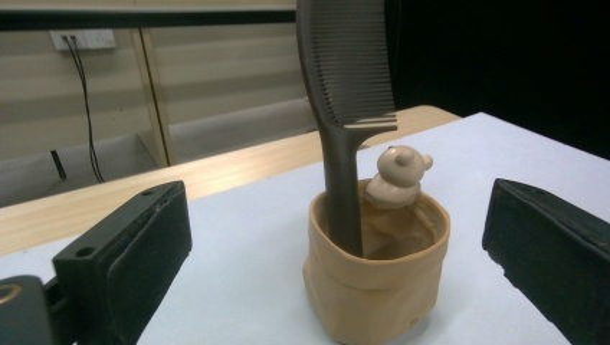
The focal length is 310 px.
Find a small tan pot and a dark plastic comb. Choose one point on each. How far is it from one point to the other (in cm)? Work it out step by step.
Small tan pot: at (371, 293), depth ≈ 15.0 cm
Dark plastic comb: at (340, 25), depth ≈ 16.6 cm
Offset across the image ≈ 13.8 cm
Depth offset = 16.6 - 15.0 = 1.6 cm
Distance = sqrt(offset across the image^2 + depth offset^2) = sqrt(13.8^2 + 1.6^2) = 13.9 cm
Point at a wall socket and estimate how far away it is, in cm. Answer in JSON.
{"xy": [92, 39], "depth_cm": 99.7}
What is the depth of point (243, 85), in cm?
142.7
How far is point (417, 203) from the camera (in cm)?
18.6
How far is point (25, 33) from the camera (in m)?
0.905
